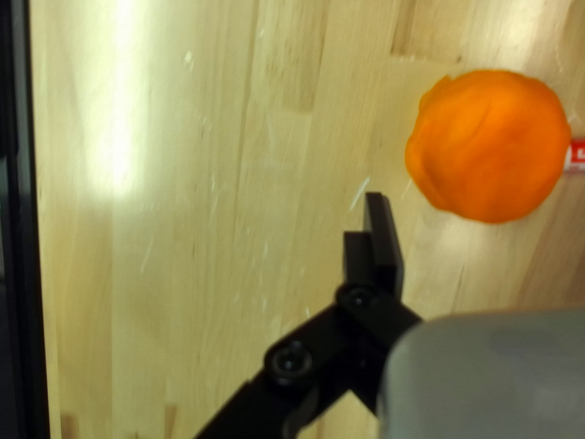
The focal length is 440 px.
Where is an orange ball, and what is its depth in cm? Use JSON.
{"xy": [487, 143], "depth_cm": 18.6}
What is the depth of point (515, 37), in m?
0.23
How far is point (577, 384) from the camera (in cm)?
6.5
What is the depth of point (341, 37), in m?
0.23
